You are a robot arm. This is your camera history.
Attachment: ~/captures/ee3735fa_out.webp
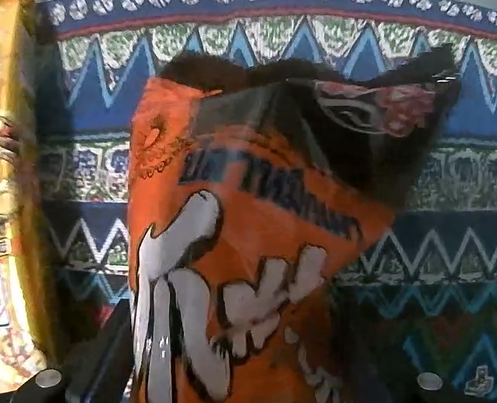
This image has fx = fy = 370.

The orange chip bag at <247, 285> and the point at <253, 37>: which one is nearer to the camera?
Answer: The orange chip bag at <247, 285>
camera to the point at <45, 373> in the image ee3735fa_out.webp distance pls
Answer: About 2.9 inches
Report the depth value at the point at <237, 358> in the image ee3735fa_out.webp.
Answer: About 3.1 inches
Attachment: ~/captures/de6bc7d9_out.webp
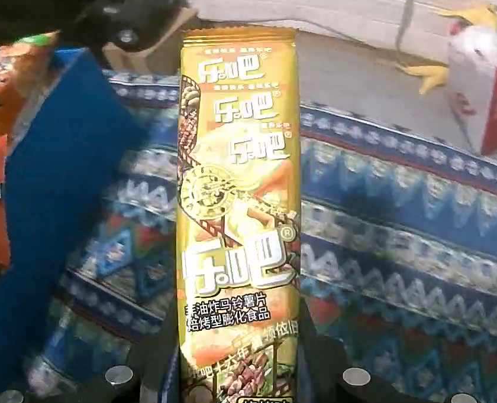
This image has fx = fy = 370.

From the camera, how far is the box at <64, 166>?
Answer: About 10.6 inches
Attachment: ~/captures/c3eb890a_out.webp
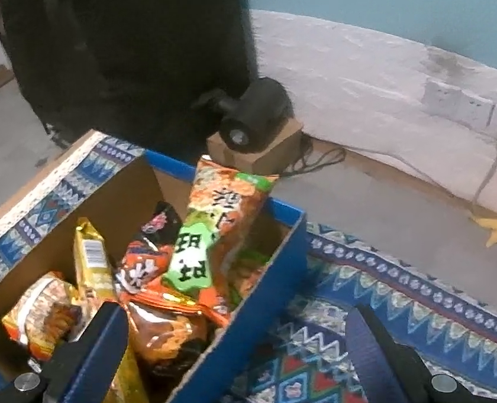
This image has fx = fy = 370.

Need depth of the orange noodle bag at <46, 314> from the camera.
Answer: About 11.5 inches
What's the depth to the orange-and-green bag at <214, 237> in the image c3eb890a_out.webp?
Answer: About 11.5 inches
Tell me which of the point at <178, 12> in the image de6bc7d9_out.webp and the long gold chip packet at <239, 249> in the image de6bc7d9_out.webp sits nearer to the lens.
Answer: The long gold chip packet at <239, 249> in the image de6bc7d9_out.webp
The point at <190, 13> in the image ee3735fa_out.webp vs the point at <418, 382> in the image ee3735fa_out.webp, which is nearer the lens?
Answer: The point at <418, 382> in the image ee3735fa_out.webp
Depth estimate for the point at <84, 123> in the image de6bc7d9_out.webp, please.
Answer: About 10.9 inches
